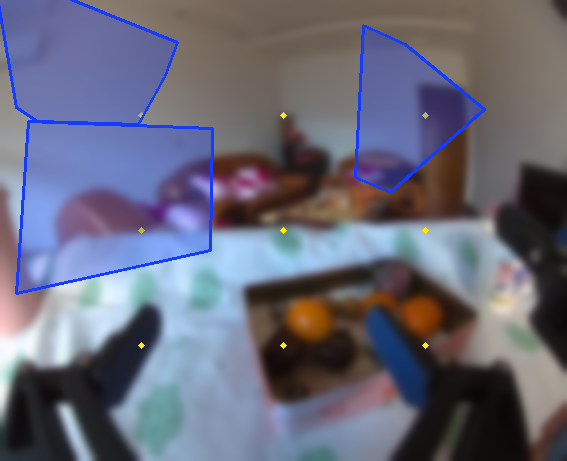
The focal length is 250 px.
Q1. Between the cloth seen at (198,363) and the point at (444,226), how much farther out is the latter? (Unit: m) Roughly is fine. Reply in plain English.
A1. It's 0.15 m farther away.

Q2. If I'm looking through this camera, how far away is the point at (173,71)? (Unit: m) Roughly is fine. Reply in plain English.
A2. It's roughly 2.32 m from the lens.

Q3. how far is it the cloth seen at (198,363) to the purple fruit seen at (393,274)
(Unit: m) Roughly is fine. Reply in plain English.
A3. 0.22 m

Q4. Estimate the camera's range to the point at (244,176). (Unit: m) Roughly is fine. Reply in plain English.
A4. Close to 2.99 m.

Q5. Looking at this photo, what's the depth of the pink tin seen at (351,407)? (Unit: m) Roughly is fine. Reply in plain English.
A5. I'd estimate 0.13 m.

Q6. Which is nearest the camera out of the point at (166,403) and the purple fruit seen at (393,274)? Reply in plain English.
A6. It's the point at (166,403).

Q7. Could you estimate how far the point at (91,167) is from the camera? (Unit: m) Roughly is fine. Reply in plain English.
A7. 1.73 m, roughly.

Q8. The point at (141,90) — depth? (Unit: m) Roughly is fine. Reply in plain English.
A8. 2.04 m, roughly.

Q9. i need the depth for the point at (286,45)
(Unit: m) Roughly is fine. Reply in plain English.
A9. The point at (286,45) sits about 3.38 m away.

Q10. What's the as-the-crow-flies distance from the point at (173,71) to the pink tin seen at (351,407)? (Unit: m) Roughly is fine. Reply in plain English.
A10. ~3.29 m

